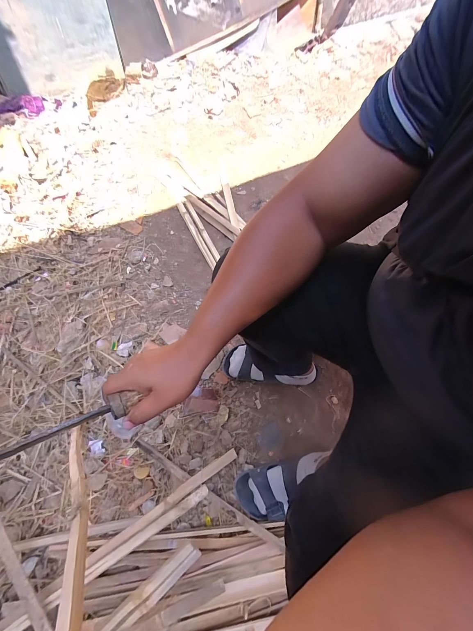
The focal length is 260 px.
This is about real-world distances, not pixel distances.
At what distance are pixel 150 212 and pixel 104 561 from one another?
3.488ft

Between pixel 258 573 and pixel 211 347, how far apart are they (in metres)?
0.518

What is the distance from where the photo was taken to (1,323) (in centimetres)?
76.8

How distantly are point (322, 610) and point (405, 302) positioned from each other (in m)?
0.277

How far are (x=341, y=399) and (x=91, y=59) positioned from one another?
2.059 metres

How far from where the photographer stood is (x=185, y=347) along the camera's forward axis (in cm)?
32.7

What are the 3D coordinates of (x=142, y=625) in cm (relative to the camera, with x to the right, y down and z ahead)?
(-16.5, 54.6, 45.3)

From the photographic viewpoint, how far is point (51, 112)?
1.369 metres

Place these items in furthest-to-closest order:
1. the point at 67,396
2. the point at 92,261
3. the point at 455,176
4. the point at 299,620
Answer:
1. the point at 92,261
2. the point at 67,396
3. the point at 455,176
4. the point at 299,620

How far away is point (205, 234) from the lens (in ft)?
3.118

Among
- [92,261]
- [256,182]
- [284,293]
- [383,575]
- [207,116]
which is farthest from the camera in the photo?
[207,116]

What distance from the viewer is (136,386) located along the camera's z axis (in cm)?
30.9

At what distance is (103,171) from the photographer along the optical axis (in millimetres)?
1132

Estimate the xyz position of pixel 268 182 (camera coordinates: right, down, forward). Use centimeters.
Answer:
(13.4, -55.4, 107.4)

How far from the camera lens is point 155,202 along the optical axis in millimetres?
1058

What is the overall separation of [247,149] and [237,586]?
148.3cm

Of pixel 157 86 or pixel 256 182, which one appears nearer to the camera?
pixel 256 182

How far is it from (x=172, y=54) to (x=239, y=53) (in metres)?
0.410

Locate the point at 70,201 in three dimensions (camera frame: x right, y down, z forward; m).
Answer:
(-0.651, -0.445, 1.007)

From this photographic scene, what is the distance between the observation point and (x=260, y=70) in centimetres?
155.2

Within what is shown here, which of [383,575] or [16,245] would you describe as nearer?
[383,575]

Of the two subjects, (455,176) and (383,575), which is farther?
(455,176)

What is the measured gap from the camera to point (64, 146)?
3.923 ft
